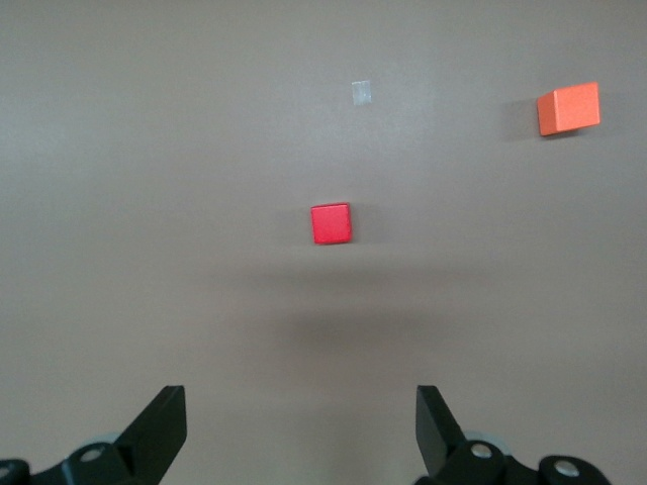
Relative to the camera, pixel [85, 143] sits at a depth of 57 cm.
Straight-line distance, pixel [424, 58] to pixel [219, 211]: 35 cm.
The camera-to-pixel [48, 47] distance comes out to 56 cm.
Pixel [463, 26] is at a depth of 50 cm.
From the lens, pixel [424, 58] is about 51 cm away.
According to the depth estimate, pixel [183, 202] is 57 cm from the camera.
